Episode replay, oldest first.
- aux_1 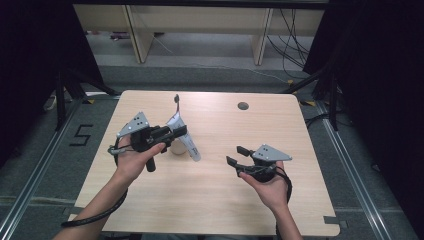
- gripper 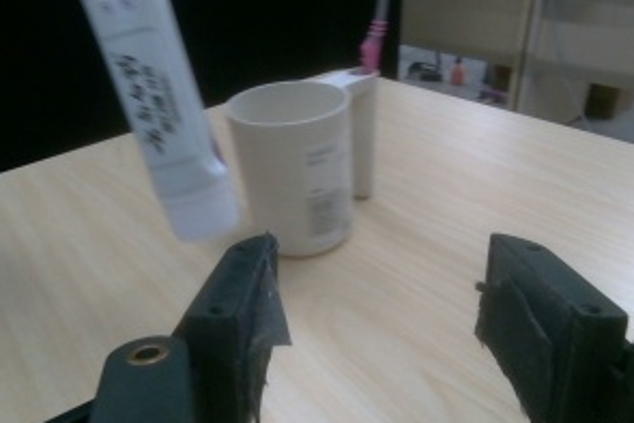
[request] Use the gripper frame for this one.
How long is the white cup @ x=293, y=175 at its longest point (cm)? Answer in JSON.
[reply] {"answer_cm": 11.7}
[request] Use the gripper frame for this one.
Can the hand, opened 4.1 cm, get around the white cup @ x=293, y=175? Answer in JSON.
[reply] {"answer": false}
